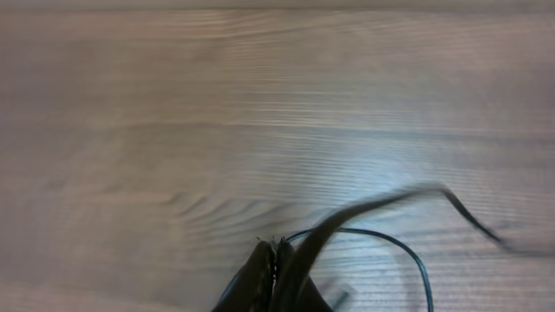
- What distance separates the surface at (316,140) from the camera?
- Around 32.9 cm.
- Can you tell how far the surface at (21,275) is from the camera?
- Around 33.0 cm.
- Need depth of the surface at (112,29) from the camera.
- Around 39.8 cm.
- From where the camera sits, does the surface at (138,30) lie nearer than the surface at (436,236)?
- No.
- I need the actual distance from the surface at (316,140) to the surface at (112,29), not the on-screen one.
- Around 33.2 cm.
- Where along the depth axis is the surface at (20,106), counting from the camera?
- Around 38.5 cm.
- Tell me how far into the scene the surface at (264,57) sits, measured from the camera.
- Around 36.1 cm.
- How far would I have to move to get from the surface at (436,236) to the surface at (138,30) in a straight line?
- Around 45.6 cm.
